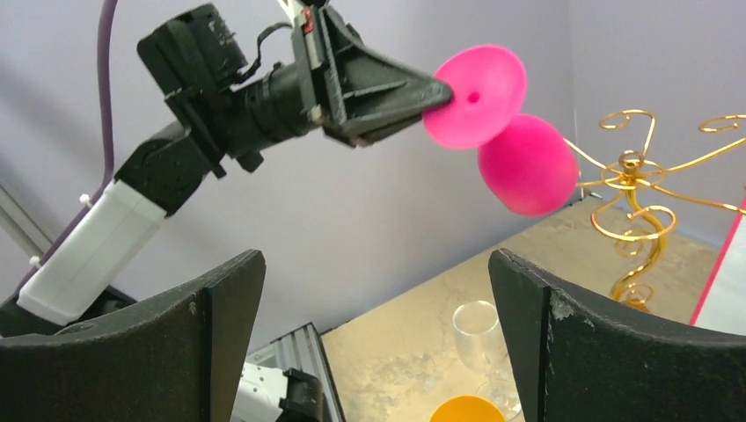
**Question:** How broad is the pink bowl @ column 483, row 72? No need to be exact. Spell it out.
**Answer:** seven centimetres

